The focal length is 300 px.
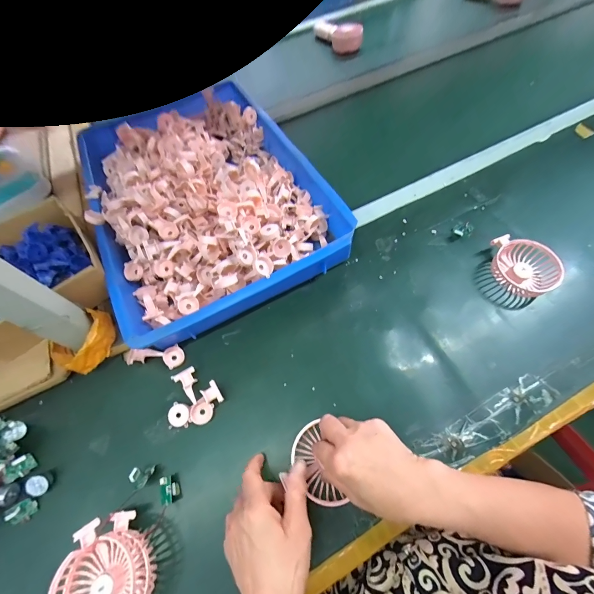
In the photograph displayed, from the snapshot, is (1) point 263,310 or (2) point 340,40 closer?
(1) point 263,310

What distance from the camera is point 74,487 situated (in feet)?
1.268

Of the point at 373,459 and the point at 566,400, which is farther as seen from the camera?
the point at 566,400

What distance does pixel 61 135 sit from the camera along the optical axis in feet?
2.370

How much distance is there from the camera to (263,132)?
2.026 ft

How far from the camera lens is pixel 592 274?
30.43 inches

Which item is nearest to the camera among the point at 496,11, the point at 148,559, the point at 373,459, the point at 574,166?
the point at 373,459

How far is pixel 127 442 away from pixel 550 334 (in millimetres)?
605

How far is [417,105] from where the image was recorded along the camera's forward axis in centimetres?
158.7

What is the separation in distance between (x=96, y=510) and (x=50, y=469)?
3.22 inches

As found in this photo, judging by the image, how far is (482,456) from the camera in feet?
1.221

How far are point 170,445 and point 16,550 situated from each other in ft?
0.670

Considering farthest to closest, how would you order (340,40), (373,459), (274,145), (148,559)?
(340,40)
(274,145)
(148,559)
(373,459)

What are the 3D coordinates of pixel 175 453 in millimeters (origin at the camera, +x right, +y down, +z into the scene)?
(-163, 211, 401)

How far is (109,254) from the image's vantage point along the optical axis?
0.469 m

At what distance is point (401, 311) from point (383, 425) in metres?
0.191

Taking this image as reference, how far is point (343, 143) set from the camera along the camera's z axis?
6.905 ft

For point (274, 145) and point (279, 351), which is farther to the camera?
point (274, 145)

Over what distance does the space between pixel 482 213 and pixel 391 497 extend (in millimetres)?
478

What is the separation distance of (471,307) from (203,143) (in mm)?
546

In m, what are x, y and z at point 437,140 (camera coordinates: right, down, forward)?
(0.782, -0.874, 1.663)

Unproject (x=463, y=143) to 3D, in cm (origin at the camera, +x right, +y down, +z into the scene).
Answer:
(90.0, -83.3, 161.9)

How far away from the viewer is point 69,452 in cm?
39.8
